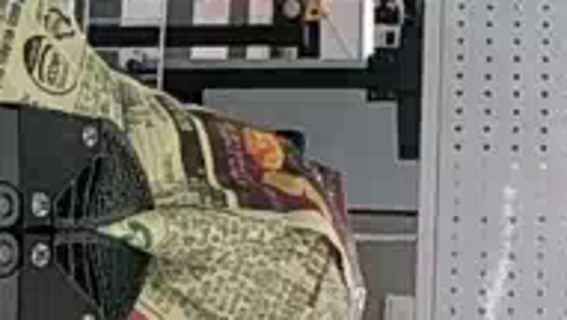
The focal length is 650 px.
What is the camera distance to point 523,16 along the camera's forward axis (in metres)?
0.558

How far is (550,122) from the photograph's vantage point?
0.537m

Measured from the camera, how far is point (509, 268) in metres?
0.524

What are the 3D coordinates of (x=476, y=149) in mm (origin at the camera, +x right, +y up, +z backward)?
(167, 9, -546)

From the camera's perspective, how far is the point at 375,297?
2.183 meters

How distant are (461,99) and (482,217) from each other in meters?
0.105

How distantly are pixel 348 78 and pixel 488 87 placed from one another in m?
0.986

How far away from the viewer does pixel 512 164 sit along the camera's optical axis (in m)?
0.538

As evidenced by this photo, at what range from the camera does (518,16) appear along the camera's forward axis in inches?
22.00

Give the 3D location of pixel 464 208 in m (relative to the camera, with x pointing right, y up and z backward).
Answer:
(0.156, -0.042, -0.540)

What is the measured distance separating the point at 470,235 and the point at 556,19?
20.5 cm

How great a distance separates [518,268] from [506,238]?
2.7 centimetres

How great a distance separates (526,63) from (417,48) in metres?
1.048

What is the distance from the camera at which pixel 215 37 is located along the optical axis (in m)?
2.088

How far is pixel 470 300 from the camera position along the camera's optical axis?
526 mm

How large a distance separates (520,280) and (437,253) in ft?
0.243

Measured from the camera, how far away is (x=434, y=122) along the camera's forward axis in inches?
21.94

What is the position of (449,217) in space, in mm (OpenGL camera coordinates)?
(143, -50, -541)
